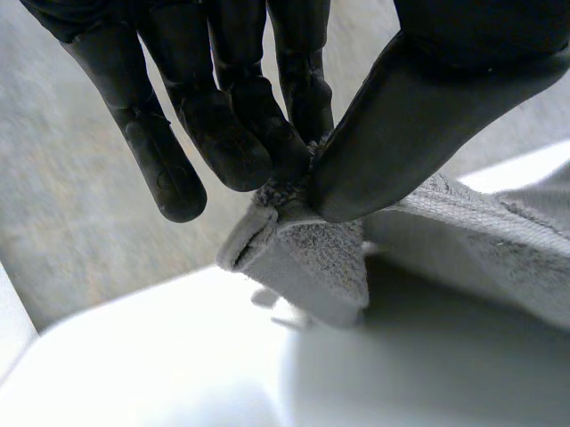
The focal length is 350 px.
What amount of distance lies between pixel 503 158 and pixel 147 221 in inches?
28.54

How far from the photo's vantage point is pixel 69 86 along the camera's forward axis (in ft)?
1.577

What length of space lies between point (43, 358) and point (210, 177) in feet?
1.072

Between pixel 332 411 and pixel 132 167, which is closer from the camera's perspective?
pixel 332 411

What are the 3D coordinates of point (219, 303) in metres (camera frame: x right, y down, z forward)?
(-0.084, 0.110, 0.441)

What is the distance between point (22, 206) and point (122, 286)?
0.179 m

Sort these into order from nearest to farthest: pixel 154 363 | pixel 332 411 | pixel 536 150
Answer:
pixel 332 411 < pixel 154 363 < pixel 536 150

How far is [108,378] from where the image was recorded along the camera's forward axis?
349 millimetres

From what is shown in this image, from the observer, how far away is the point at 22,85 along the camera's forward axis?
0.464m

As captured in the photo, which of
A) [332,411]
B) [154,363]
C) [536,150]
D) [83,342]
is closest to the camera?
[332,411]

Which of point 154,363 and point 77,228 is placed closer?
point 154,363

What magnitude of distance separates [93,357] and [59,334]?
129 millimetres

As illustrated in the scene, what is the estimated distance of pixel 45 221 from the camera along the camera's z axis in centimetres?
50.2

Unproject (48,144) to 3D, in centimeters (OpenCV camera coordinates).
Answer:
(-33.3, -10.1, 48.6)

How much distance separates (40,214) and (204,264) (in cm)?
24.8

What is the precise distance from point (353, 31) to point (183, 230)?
1.446ft

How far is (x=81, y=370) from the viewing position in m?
0.377

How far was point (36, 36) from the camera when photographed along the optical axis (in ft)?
1.506

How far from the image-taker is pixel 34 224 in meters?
0.498

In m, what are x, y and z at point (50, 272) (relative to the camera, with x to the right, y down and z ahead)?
(-0.350, 0.084, 0.515)

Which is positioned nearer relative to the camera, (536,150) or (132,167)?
(132,167)

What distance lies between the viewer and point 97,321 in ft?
1.599

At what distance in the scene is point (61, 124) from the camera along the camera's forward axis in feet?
1.594
